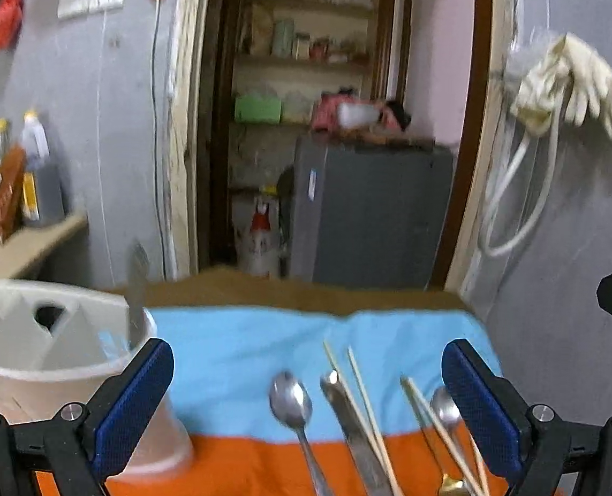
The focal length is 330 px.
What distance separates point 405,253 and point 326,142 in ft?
1.635

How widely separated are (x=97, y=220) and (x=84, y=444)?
28.58 inches

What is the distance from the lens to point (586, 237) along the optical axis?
1.657 ft

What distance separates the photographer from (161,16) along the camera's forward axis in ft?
1.579

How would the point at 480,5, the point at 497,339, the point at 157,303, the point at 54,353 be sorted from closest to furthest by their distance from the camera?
the point at 54,353 < the point at 157,303 < the point at 480,5 < the point at 497,339

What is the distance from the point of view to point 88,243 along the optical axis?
0.653 metres

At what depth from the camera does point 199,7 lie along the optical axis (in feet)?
1.672

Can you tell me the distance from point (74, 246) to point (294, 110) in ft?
4.826

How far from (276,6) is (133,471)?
2.109 m

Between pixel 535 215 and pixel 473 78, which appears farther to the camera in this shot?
pixel 473 78

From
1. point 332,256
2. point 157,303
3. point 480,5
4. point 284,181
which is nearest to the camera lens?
point 157,303

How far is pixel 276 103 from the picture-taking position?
1.643 metres

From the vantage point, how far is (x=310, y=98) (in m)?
1.813

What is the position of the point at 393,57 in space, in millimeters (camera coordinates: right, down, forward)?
(504, -1090, 1612)

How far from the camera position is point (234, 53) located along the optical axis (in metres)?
1.536

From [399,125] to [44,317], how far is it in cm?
167.1

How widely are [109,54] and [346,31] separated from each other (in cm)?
163.5

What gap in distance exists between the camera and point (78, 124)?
543mm

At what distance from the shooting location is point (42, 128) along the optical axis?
0.475m

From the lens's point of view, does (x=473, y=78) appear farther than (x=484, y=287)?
No

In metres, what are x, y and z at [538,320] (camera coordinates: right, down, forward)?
(0.566, 0.175, 0.639)

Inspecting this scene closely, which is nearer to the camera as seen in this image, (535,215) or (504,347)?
(535,215)

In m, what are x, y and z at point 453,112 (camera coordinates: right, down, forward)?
(0.567, -0.521, 1.097)
